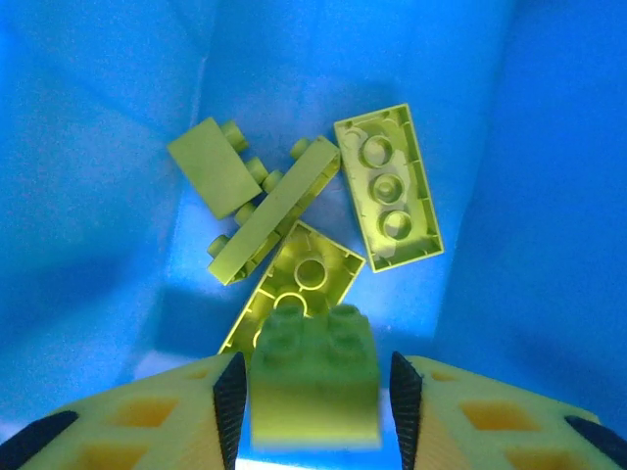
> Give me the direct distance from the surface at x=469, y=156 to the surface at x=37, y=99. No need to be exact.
16cm or so.
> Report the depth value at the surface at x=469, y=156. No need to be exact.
17cm or so.
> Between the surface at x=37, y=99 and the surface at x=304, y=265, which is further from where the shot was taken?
The surface at x=304, y=265 sits farther back.
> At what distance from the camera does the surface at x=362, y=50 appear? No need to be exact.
It's 16cm away.
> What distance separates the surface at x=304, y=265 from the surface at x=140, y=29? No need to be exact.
~10cm
